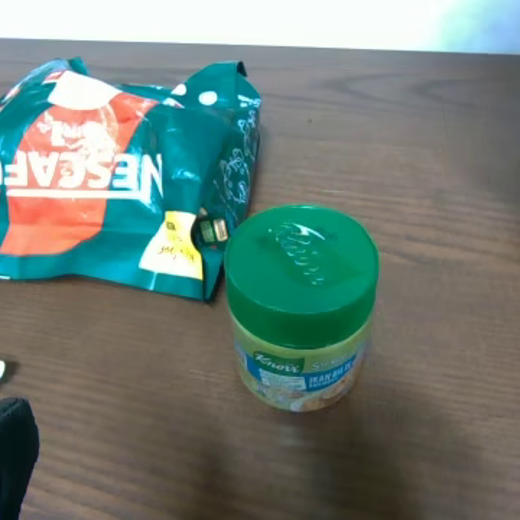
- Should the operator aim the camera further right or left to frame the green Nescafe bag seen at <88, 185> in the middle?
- left
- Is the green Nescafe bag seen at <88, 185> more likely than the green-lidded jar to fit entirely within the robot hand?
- no
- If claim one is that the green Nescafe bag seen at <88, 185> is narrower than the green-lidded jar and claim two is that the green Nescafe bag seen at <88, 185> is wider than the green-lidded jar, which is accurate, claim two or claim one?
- claim two
